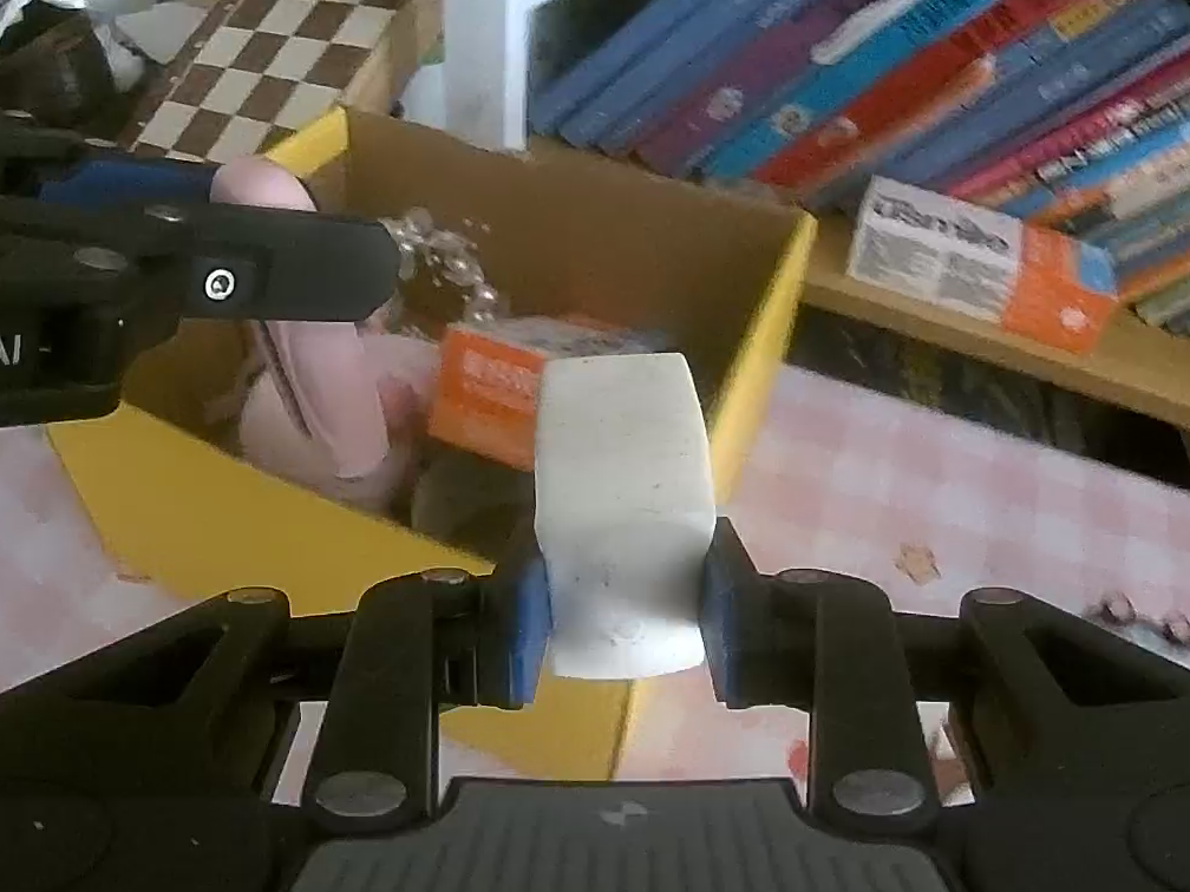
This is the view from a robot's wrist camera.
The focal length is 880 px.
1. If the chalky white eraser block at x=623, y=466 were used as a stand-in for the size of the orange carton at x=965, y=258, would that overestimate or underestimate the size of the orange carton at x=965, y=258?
Underestimate.
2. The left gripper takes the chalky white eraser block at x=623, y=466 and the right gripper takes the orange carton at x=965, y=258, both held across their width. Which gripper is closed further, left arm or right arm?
Left arm.
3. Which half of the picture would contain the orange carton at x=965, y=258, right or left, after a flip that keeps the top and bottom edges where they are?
Left.
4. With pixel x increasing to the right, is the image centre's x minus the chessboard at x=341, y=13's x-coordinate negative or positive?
Positive.
